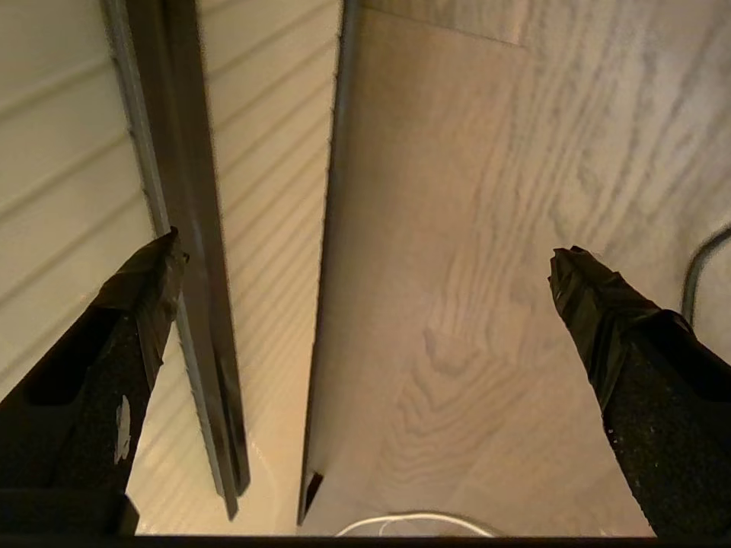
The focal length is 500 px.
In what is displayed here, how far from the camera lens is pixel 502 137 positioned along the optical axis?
0.372 m

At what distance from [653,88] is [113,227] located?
32.0 centimetres

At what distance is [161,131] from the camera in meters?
0.139

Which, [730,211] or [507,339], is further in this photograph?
[507,339]

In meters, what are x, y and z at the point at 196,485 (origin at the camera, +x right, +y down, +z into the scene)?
(-0.103, 0.129, 0.294)

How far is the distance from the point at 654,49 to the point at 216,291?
287mm

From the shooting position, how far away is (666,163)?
1.125 feet

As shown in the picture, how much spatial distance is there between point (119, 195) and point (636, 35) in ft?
0.998

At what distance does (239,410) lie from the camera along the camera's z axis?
0.920 ft

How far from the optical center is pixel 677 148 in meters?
0.334

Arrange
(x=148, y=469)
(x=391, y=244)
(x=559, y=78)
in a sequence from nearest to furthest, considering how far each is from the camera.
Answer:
1. (x=148, y=469)
2. (x=559, y=78)
3. (x=391, y=244)

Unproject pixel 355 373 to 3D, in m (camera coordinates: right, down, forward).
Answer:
(-0.015, 0.128, 0.646)

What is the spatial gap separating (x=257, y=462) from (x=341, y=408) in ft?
1.011

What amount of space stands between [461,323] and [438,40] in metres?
0.270

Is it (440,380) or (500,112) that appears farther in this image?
(440,380)

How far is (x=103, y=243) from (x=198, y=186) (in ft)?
0.120

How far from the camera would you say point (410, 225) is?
0.455 meters

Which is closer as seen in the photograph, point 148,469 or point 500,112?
point 148,469

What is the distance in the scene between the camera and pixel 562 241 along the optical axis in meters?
0.408

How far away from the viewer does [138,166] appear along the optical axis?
145mm

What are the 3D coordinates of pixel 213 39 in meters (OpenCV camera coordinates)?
(-0.050, -0.077, 0.159)

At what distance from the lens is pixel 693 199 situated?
35.1 centimetres

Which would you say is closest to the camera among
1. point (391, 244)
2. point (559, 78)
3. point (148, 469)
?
point (148, 469)
